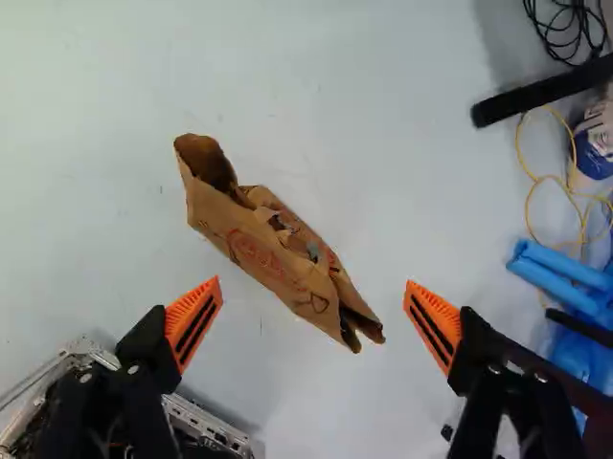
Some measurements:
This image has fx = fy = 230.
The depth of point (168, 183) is 55 centimeters.
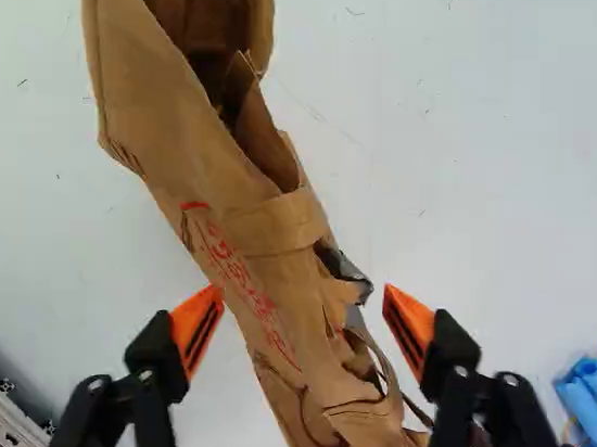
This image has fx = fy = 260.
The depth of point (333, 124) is 38 centimeters.
